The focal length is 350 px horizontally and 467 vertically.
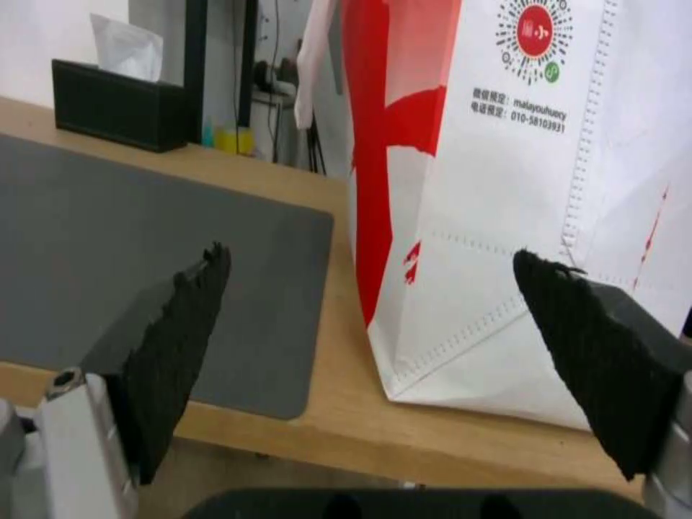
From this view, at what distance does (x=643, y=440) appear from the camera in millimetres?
77

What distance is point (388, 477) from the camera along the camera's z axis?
0.768 ft

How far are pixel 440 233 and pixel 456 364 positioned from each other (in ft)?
0.230

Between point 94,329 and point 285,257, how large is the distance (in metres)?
0.198

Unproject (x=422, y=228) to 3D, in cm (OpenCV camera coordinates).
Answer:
(4.8, -1.5, 22.3)

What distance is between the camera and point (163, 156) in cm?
64.9

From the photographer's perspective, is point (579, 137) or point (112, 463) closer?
point (112, 463)

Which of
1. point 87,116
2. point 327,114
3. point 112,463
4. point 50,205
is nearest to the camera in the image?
point 112,463

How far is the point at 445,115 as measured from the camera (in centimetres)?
20.8

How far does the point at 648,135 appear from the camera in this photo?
0.673 ft

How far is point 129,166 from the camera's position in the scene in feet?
1.830

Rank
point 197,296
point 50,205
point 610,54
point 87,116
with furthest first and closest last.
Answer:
point 87,116, point 50,205, point 610,54, point 197,296

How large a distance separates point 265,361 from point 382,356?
88mm

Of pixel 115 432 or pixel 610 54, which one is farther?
pixel 610 54

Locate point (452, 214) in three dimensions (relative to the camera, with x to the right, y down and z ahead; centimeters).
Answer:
(6.6, -2.1, 21.8)

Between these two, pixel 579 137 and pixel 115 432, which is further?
pixel 579 137

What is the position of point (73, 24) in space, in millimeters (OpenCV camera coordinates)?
(-599, -384, 761)

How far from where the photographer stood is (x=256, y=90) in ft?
6.167

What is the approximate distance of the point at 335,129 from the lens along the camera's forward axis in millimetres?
2910

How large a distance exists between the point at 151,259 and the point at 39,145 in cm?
36.4

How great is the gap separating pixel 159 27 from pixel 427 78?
2.932ft

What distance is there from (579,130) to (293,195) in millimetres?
481

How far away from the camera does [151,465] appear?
77 millimetres
